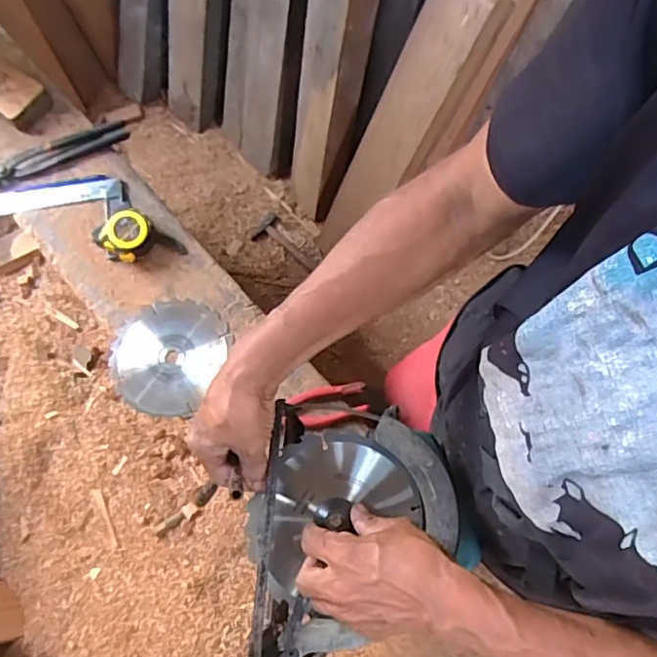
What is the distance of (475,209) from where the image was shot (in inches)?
16.24

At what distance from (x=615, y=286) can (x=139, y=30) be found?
4.980 feet

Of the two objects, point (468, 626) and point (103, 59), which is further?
point (103, 59)

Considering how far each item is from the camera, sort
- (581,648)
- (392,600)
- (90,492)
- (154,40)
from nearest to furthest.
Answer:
(581,648) → (392,600) → (90,492) → (154,40)

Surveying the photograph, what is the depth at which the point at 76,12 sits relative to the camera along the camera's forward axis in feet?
4.624

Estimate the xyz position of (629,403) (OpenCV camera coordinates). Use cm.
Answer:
(15.8, 4.0, 28.9)

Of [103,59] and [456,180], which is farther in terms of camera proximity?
[103,59]

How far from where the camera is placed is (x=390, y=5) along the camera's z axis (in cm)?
113.1

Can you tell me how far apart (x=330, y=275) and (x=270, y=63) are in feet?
3.447

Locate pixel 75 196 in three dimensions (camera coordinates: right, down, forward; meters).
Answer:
(-0.371, -0.188, 0.893)

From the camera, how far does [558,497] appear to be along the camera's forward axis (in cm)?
36.2

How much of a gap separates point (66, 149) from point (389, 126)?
601 mm

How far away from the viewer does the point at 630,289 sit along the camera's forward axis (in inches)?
10.08

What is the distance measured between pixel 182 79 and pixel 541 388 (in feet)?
4.632

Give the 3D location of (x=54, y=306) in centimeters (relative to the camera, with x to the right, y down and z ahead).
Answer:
(-58.5, -3.9, 126.9)

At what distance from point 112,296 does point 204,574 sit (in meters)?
0.450

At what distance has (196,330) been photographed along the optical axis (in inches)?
31.59

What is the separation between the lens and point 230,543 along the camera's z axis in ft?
3.015

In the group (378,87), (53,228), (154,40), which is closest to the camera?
(53,228)

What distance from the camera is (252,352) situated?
1.529 feet

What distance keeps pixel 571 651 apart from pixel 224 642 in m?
0.600

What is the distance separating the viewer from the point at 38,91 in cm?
91.2

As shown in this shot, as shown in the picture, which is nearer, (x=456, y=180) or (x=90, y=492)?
(x=456, y=180)
